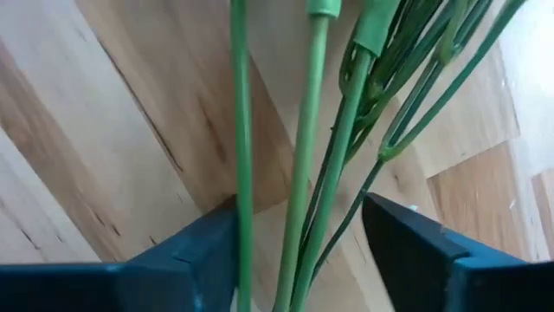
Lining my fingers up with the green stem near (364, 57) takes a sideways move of 1 centimeter to the right.
